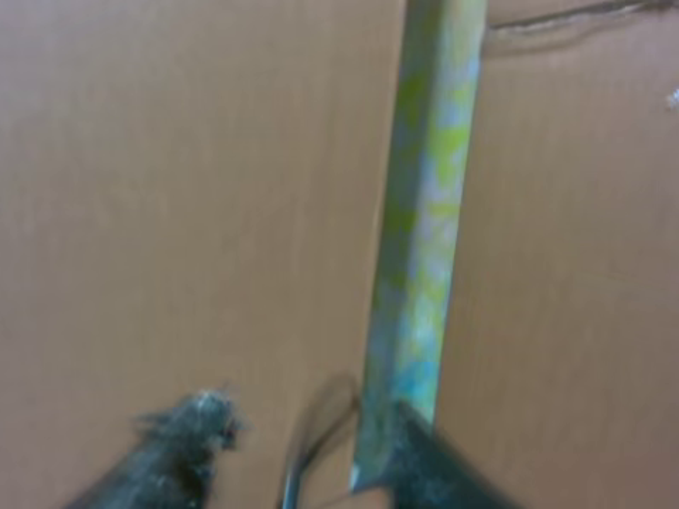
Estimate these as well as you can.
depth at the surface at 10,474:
28.3 cm.
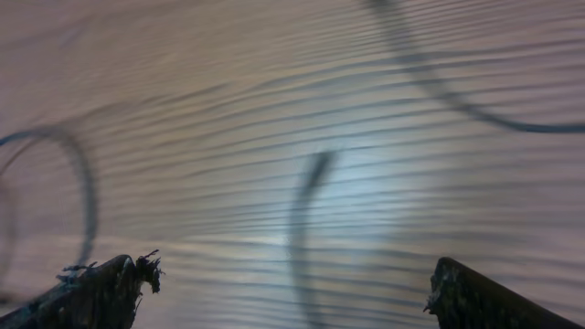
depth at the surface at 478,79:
18.6 cm.
